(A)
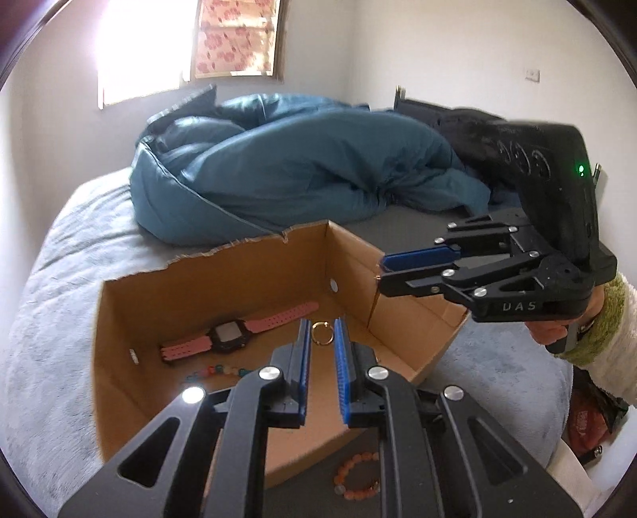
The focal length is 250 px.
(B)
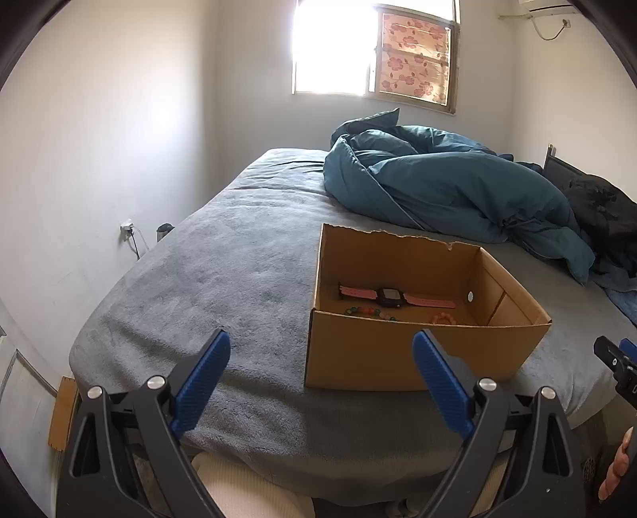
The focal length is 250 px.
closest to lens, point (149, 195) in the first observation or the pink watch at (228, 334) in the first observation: pink watch at (228, 334) in the first observation
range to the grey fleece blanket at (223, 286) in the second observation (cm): 38.1
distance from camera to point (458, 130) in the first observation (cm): 76.6
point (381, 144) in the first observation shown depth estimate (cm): 53.2
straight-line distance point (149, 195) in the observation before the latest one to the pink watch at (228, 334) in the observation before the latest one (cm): 38.0
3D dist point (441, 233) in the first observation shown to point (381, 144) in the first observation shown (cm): 28.5
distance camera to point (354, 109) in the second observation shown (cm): 166.9
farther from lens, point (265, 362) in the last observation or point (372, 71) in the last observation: point (372, 71) in the last observation
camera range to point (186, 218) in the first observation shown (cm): 42.3
